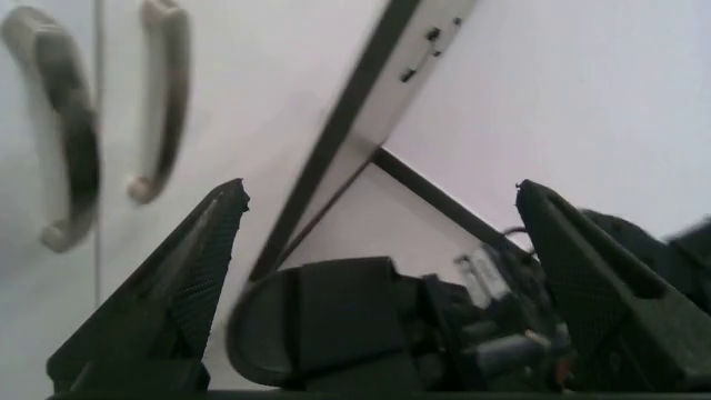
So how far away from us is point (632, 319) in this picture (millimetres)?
71
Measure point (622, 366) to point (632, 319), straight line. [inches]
0.4
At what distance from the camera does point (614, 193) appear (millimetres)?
855
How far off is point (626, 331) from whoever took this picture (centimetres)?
7.3
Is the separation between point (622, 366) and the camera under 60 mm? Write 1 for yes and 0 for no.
0
